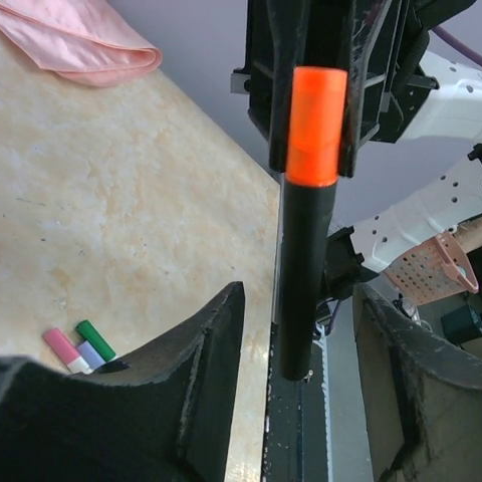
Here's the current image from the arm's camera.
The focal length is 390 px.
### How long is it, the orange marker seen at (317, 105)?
103 mm

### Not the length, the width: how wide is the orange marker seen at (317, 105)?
14 mm

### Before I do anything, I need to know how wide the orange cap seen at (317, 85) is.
15 mm

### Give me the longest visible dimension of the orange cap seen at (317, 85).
32 mm

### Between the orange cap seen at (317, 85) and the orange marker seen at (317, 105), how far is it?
5 mm

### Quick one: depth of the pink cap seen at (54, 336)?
316 mm

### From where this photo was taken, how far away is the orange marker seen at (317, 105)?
108 mm

